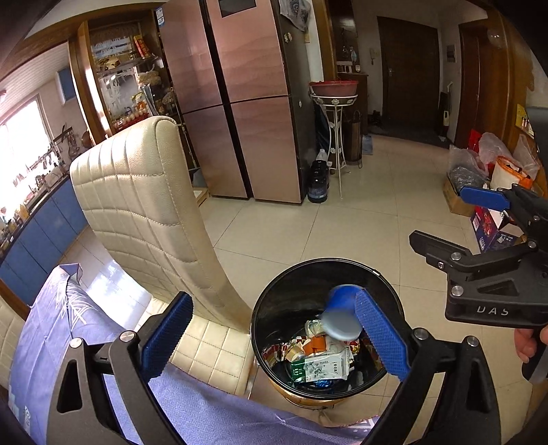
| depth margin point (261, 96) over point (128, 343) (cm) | 97.6 |
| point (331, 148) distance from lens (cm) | 154.8 |
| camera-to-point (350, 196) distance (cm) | 154.7 |
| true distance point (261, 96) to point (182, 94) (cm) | 62.1 |
